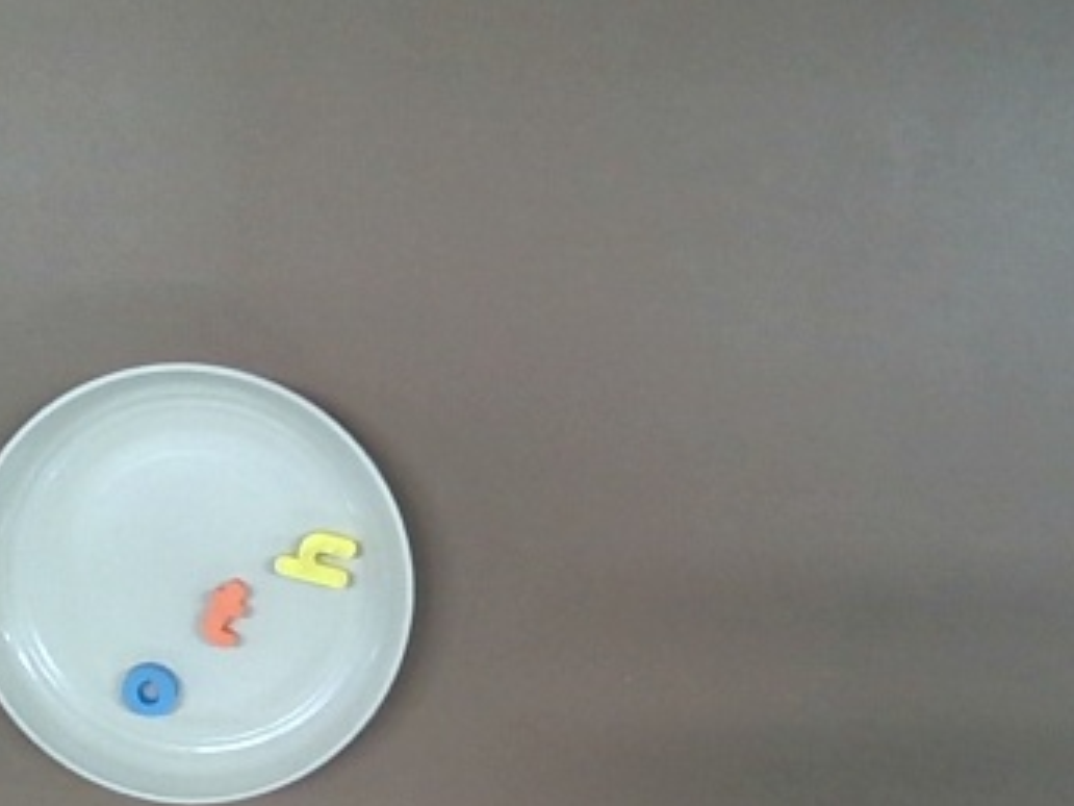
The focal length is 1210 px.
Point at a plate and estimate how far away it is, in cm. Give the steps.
Pixel: (185, 551)
Endpoints: (187, 367), (187, 801)
Size in pixels = 801 - 367 = 434 px
Actual size ≈ 19.8 cm
Distance from the camera = focal length * actual size / size in pixels = 1210 * 19.8 / 434 = 55.2 cm
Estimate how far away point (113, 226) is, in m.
0.526
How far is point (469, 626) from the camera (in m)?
0.561
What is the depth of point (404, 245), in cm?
52.8
